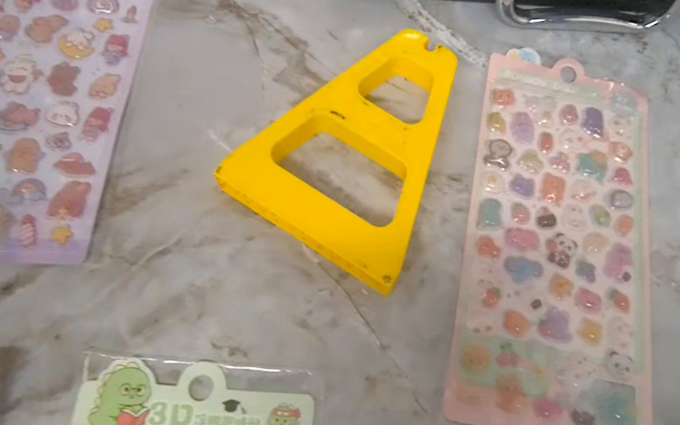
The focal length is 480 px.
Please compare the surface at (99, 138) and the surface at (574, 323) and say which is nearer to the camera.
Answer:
The surface at (574, 323)
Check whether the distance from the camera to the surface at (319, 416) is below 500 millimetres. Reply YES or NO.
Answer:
YES
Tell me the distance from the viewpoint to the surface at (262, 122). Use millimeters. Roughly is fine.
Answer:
About 261 millimetres
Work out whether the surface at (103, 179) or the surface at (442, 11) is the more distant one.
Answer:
The surface at (442, 11)
